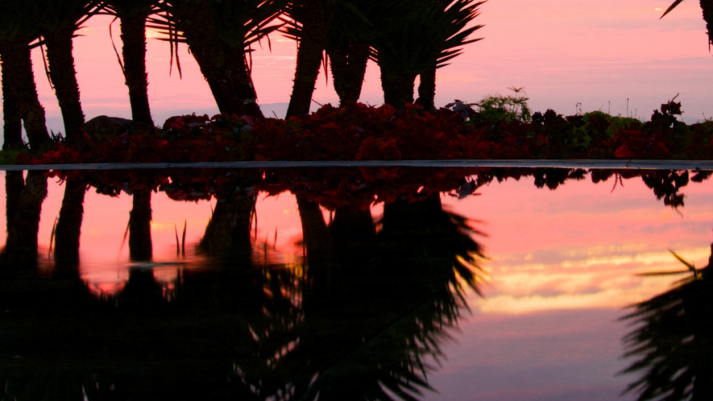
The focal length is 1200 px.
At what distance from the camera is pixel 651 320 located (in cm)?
460

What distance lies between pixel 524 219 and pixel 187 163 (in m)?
9.52

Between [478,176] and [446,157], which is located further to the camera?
[446,157]

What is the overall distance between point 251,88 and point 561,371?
56.8 feet

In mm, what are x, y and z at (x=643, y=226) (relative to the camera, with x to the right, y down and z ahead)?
(1903, 178, 7868)

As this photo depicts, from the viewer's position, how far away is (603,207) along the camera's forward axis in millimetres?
9314

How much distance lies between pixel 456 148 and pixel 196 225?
27.4ft

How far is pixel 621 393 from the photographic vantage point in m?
3.54

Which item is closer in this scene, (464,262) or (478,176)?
(464,262)

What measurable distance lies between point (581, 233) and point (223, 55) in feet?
45.1

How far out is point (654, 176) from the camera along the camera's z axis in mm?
12978

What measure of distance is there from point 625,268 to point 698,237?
1.29 m

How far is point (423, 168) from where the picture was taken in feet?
49.5

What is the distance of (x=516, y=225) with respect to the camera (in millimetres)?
8098

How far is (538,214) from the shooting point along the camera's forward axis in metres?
8.80

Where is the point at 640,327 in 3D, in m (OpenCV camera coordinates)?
(1.07, 0.48, 4.49)

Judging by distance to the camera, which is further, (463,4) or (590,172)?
(463,4)

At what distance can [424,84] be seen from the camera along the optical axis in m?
25.1

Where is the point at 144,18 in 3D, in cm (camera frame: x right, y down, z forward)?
(-392, -341, 2283)

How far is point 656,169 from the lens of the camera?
14128 mm

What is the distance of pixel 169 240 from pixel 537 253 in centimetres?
244

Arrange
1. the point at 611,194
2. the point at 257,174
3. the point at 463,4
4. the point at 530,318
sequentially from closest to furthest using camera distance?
the point at 530,318 → the point at 611,194 → the point at 257,174 → the point at 463,4

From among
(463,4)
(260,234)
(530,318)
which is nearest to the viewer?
(530,318)
